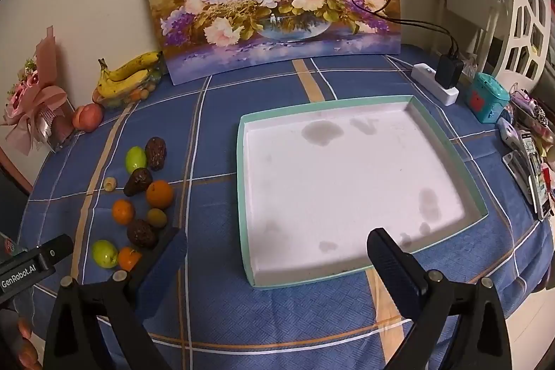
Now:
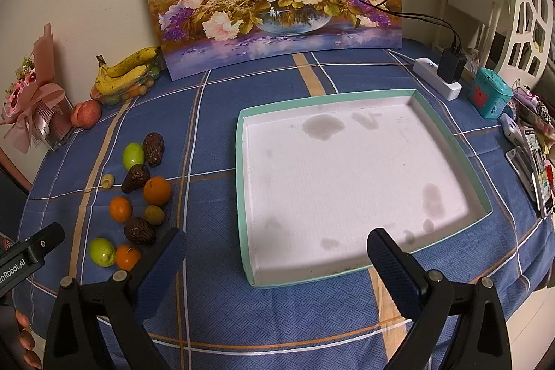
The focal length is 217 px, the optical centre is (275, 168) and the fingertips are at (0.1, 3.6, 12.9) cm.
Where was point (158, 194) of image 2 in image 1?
[160, 198]
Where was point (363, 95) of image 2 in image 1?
[361, 101]
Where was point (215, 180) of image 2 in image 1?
[216, 184]
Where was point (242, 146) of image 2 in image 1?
[242, 151]
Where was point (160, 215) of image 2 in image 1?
[162, 218]
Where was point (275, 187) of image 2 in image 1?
[275, 191]
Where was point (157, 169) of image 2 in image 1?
[160, 172]
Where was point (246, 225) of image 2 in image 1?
[247, 228]
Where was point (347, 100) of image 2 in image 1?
[346, 106]
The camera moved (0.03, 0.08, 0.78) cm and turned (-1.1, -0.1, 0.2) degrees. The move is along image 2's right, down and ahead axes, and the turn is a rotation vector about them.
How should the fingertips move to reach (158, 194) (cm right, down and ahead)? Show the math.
In image 1: (160, 198)
Lens distortion: too large to triangulate
Depth by eye: about 24.5 cm
Right of the camera: about -14.9 cm
Down from the camera: about 3.4 cm
From the fingertips = (right, down, depth) - fingertips = (-14.9, 3.4, 24.5) - (0.1, 3.6, 12.9) = (-15.0, -0.2, 11.6) cm
Would closing now pinch that exact spot? no
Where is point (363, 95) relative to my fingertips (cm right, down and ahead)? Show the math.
In image 1: (361, 101)
Lens distortion: too large to triangulate
Depth by eye: about 30.0 cm
Right of the camera: about 13.4 cm
Down from the camera: about -11.1 cm
From the fingertips = (right, down, depth) - fingertips = (13.4, -11.1, 30.0) - (0.1, 3.6, 12.9) = (13.3, -14.7, 17.1) cm
Would closing now pinch that exact spot? no
